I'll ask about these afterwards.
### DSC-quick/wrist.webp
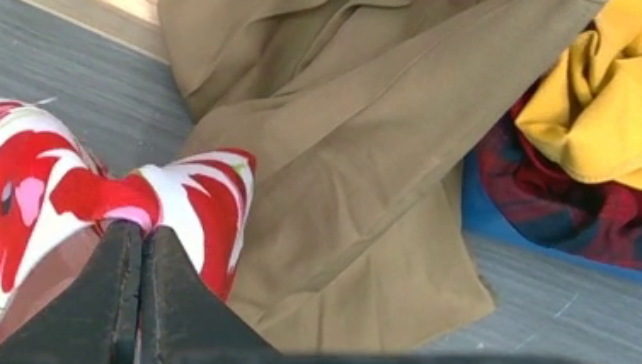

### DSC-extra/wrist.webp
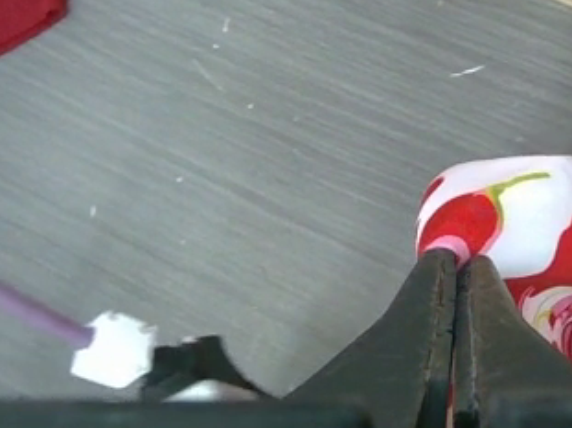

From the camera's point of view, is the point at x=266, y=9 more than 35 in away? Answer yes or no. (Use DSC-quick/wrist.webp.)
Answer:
No.
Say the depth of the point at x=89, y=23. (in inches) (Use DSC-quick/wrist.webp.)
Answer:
21.8
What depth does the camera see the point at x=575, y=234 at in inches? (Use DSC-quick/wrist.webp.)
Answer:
19.0
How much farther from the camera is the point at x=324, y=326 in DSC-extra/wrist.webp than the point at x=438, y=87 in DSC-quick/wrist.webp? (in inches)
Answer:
8.2
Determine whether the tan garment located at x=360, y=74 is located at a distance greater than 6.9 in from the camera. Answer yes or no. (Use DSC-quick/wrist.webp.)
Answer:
Yes.
